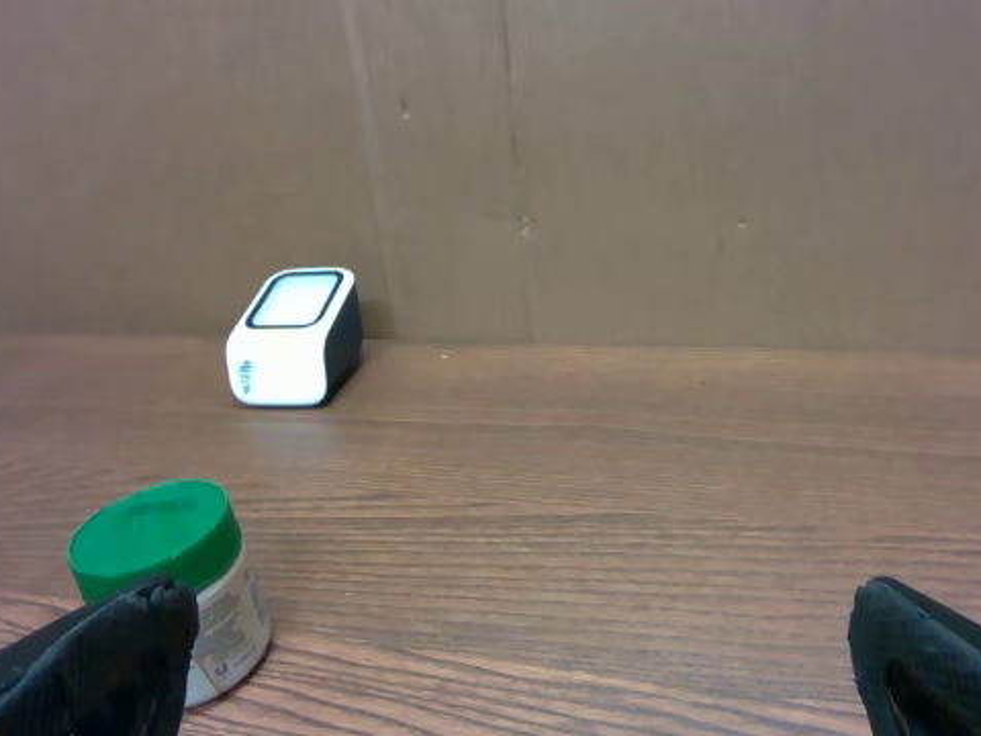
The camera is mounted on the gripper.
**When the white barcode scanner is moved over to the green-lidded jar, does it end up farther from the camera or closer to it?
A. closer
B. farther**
A

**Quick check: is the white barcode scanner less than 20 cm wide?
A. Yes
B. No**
A

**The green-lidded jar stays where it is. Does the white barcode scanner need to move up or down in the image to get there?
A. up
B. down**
B

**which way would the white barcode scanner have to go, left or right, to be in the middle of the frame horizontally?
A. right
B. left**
A

